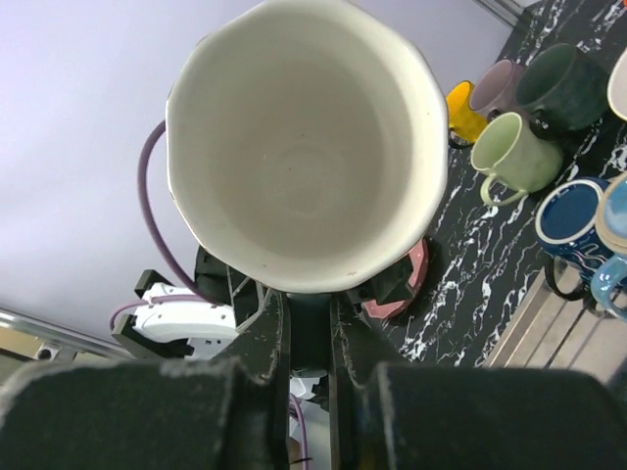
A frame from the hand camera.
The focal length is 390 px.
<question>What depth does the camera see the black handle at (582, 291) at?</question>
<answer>0.412m</answer>
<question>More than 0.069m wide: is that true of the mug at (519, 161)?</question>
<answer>yes</answer>
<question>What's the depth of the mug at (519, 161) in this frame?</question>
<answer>0.495m</answer>
